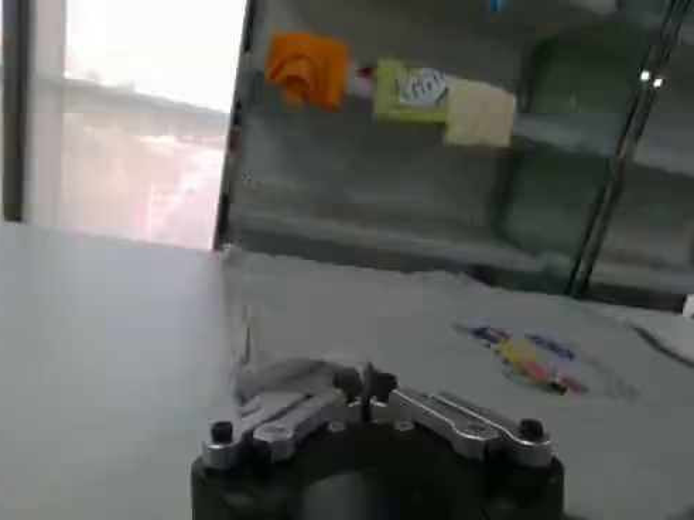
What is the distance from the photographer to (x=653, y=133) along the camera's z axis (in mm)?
1530

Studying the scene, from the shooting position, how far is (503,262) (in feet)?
4.387

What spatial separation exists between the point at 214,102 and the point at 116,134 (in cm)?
34.9

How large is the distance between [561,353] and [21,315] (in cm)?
52.5

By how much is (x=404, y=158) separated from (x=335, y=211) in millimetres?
362

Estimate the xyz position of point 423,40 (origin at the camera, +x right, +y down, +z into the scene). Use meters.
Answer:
(0.241, -0.697, 1.491)

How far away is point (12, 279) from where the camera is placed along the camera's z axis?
0.401 metres

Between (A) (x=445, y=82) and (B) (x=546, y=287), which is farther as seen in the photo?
(B) (x=546, y=287)

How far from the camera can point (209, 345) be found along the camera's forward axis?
1.220 feet

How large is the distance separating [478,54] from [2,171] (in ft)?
5.360

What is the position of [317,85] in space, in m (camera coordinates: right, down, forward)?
(-0.069, -0.397, 1.063)

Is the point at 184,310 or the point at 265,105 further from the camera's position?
the point at 265,105

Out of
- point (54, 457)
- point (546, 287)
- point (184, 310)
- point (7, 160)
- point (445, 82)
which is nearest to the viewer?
point (54, 457)

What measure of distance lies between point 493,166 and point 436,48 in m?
0.439

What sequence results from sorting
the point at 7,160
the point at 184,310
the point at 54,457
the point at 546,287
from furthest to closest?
1. the point at 7,160
2. the point at 546,287
3. the point at 184,310
4. the point at 54,457

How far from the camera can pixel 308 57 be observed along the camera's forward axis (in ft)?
3.445

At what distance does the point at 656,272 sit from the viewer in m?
1.662

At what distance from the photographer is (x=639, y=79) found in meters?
1.168

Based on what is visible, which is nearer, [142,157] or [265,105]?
[265,105]

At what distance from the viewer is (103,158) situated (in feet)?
5.159

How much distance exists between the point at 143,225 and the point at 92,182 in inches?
8.57

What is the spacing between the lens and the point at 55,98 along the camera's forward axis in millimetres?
1496

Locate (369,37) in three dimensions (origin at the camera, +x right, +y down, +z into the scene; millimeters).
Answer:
(69, -690, 1453)
